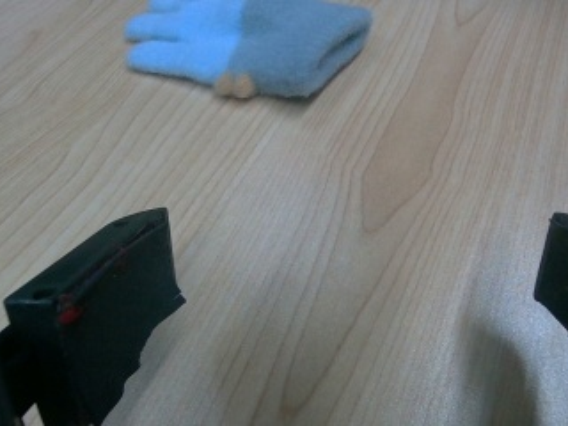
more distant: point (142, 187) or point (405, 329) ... Point (142, 187)
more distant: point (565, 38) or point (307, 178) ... Point (565, 38)
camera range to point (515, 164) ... 13 cm
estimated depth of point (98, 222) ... 15 cm
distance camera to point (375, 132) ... 15 cm
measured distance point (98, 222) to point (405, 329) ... 11 cm
